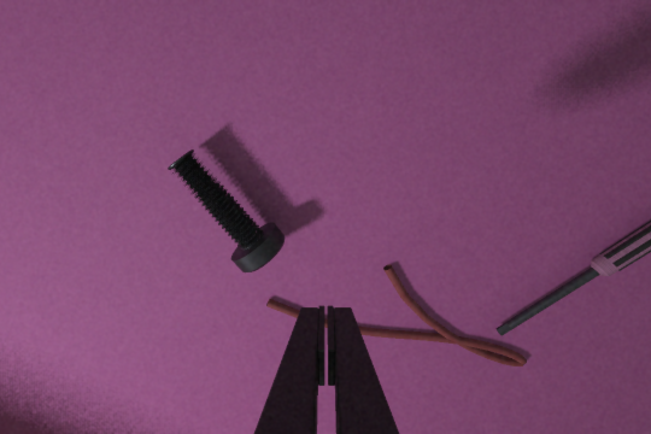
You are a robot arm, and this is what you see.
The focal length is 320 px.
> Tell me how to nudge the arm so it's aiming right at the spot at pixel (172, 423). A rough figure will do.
Move 159 millimeters left and 251 millimeters down.
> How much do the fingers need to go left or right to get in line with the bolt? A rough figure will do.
Around 60 millimeters left.
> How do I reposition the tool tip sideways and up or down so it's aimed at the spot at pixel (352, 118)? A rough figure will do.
About 16 millimeters right and 61 millimeters up.
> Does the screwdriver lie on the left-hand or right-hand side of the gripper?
My answer: right.
